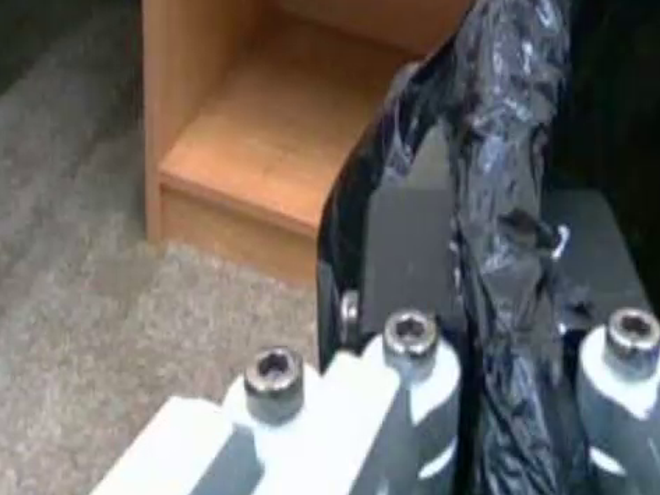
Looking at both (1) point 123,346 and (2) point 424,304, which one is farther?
(1) point 123,346

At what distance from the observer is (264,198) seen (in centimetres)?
62.9

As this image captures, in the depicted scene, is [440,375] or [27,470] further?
[27,470]

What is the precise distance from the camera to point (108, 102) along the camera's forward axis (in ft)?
2.632

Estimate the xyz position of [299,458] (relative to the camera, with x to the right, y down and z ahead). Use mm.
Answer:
(-3, 17, 76)

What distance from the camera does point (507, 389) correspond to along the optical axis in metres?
0.089

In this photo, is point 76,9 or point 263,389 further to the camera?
point 76,9

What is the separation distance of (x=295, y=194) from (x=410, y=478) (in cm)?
55.7

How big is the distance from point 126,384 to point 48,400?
0.056m

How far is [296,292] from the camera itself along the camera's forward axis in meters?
0.658

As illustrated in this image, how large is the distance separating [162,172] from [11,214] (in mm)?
154

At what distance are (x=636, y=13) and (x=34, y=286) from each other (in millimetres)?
583

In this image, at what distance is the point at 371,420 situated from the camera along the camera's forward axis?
0.262 ft

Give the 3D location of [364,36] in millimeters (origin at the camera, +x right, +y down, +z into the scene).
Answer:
(45, -197, 836)

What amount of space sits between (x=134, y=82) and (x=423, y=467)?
79.8 cm

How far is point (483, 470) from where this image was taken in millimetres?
89

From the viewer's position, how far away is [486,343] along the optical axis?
0.300ft

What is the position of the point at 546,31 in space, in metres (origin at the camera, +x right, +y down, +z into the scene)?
(0.035, -0.026, 0.104)

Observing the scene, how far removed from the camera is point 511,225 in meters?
0.097

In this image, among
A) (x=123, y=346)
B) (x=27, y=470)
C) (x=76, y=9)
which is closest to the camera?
(x=27, y=470)

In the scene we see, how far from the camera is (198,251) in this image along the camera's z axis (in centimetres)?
67.5

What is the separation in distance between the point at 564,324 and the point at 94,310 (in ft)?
1.889

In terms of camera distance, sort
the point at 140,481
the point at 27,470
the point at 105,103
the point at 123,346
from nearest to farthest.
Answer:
the point at 140,481 < the point at 27,470 < the point at 123,346 < the point at 105,103
